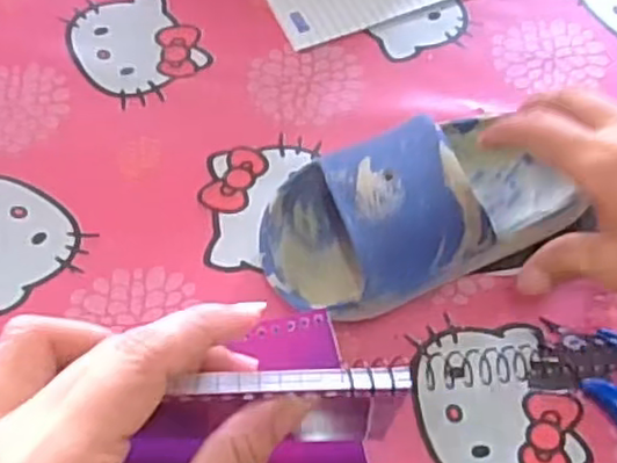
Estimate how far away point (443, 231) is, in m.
0.354
